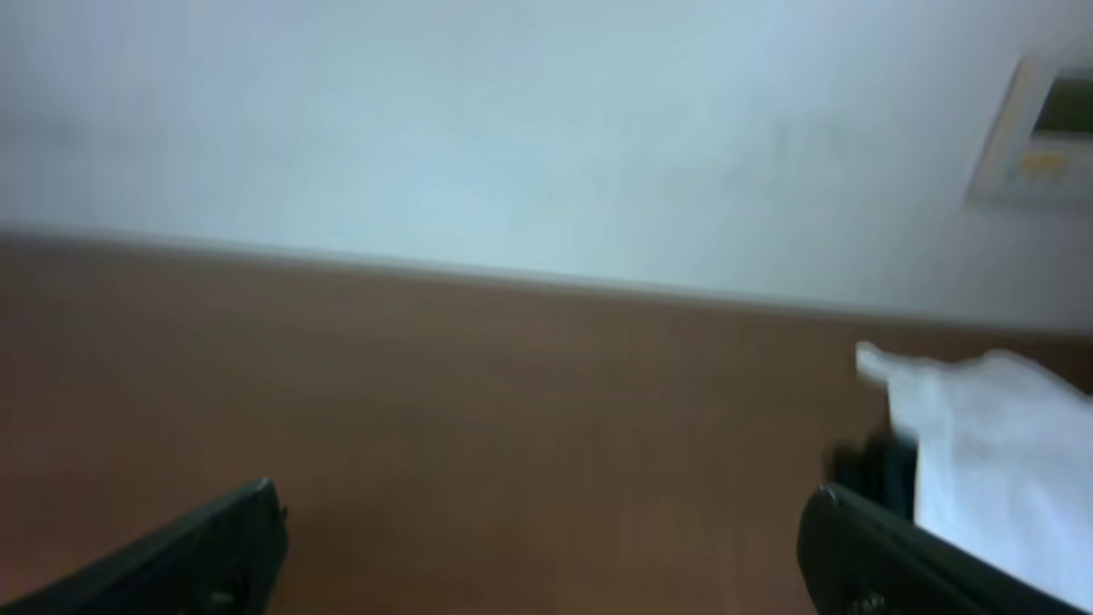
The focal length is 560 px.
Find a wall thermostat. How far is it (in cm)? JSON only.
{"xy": [1034, 171], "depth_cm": 52.5}
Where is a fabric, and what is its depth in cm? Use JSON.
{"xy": [996, 417], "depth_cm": 40.1}
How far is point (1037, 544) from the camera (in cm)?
29.7
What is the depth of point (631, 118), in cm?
55.9
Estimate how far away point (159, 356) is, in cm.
47.3
